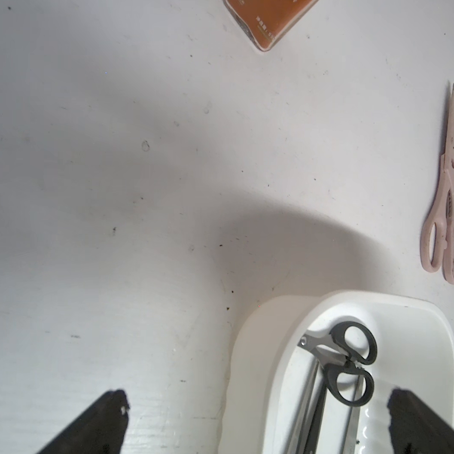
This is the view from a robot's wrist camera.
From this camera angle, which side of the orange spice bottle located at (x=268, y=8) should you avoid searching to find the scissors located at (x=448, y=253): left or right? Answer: Left
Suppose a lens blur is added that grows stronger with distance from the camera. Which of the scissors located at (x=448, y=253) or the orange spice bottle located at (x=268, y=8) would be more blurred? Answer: The scissors
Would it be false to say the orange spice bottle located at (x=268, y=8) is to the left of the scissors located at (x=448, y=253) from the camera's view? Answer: No
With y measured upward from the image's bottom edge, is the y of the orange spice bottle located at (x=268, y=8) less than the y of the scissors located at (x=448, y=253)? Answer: No
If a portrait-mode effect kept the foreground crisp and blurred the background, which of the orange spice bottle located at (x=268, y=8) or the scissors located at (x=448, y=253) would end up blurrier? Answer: The scissors
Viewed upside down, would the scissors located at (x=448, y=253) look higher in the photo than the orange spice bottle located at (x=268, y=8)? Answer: Yes
